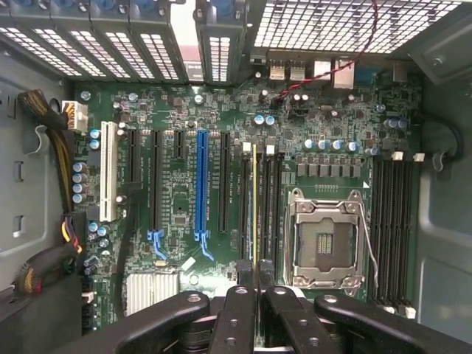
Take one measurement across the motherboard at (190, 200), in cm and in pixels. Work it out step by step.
Real size ≈ 27.2 cm
Endpoints: (76, 206), (371, 191)
Apparent size = √((371 − 76)² + (206 − 191)²) = 295 px
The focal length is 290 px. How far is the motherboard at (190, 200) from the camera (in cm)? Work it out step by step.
Depth = focal length × real size ÷ apparent size = 290 × 27.2 ÷ 295 = 26.7 cm
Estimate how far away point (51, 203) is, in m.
0.239
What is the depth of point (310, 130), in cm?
26.9
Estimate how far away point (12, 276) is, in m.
0.194
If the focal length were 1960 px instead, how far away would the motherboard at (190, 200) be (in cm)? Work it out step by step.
Depth = focal length × real size ÷ apparent size = 1960 × 27.2 ÷ 295 = 180.7 cm
